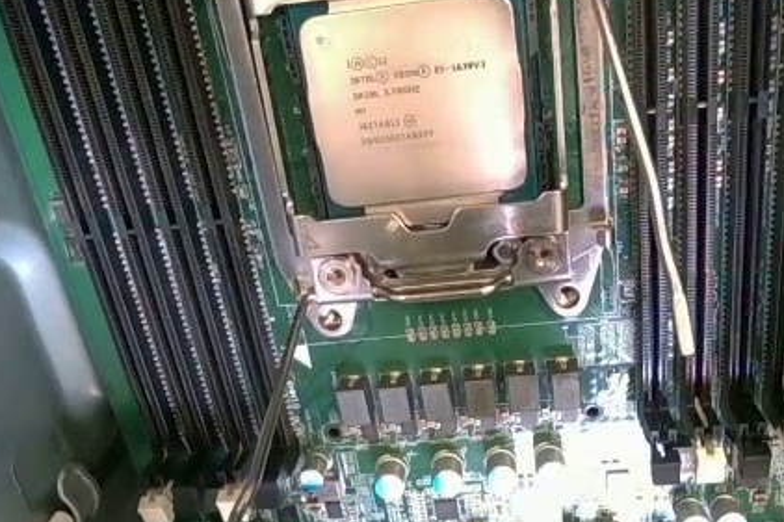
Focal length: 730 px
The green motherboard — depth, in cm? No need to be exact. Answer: 19 cm
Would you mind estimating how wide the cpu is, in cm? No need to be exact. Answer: 4 cm
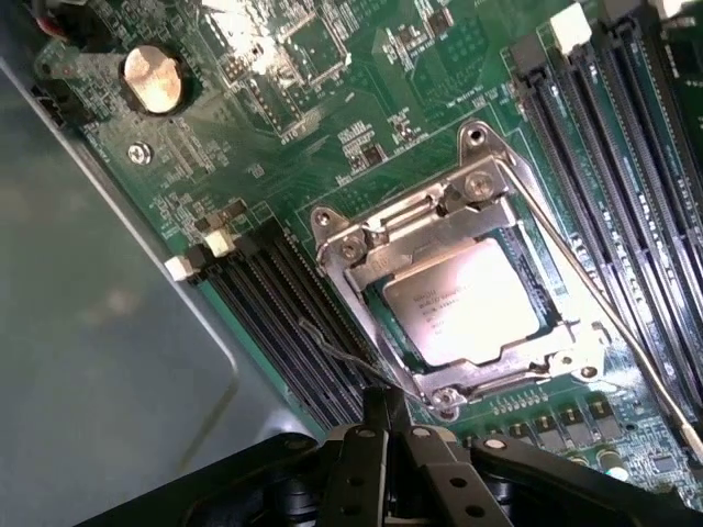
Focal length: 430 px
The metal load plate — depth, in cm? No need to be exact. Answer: 14 cm
